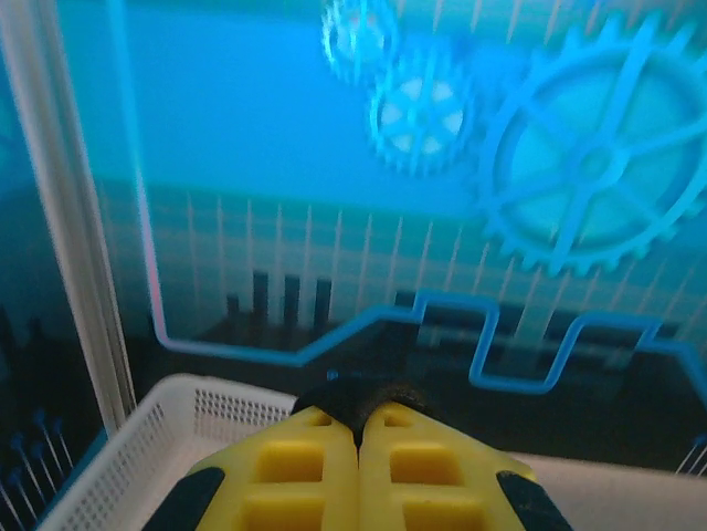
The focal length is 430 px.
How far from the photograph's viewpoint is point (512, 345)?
609 mm

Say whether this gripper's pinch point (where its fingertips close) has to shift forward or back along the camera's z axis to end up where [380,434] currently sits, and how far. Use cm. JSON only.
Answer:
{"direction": "back", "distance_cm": 1.9}

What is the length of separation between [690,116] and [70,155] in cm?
68.7

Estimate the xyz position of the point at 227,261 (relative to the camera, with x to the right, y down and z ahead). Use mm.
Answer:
(-167, -4, 568)

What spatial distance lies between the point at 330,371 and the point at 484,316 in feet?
0.785

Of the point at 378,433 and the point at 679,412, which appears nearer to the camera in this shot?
the point at 378,433

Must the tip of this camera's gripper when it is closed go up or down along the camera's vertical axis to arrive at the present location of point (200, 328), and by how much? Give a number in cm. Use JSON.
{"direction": "down", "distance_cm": 5.7}

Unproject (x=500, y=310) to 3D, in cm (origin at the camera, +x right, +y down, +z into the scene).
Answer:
(20.0, 6.1, 58.2)

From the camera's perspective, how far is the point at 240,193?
520mm

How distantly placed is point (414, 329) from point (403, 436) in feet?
1.773

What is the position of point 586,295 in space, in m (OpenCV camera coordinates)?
(0.307, 0.041, 0.564)

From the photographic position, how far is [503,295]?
57.1 cm

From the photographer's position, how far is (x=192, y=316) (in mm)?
614

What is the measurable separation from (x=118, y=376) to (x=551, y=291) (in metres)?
0.648

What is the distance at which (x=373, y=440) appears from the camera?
72 mm

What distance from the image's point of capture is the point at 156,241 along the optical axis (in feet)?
1.828

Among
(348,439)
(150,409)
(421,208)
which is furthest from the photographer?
(150,409)

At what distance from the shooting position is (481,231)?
1.737 feet

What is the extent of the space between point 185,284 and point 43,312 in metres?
0.165

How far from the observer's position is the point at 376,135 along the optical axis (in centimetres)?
47.9

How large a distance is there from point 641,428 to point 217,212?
0.714m

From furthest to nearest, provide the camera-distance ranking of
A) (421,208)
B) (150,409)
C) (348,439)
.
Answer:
(150,409), (421,208), (348,439)

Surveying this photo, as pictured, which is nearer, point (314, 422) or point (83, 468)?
point (314, 422)

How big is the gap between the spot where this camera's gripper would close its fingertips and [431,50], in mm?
431

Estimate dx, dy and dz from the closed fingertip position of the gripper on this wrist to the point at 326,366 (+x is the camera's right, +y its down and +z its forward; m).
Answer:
(-0.042, 0.118, 0.553)

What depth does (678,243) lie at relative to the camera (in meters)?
0.521

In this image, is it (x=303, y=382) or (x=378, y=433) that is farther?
(x=303, y=382)
